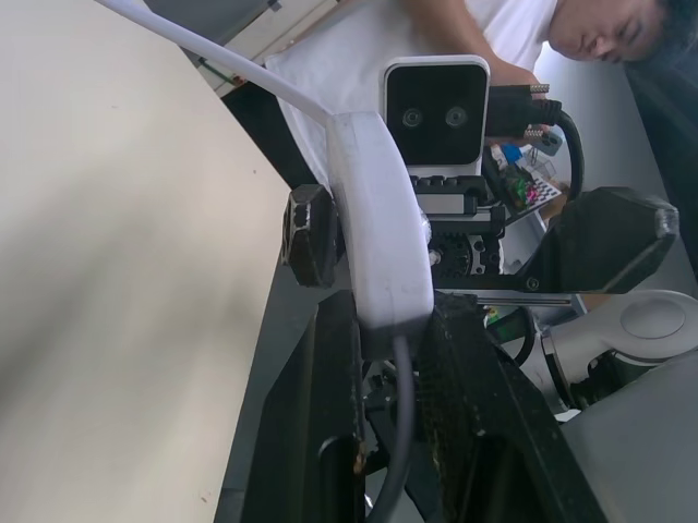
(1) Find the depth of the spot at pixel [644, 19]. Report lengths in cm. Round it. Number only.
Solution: 79
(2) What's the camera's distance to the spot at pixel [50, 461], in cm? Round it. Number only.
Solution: 20
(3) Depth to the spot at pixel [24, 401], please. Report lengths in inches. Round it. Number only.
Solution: 8
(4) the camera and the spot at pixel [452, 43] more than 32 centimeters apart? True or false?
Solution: true
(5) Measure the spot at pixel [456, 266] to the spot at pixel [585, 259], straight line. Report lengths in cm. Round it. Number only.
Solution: 5
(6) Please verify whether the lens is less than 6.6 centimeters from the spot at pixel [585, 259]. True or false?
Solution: false
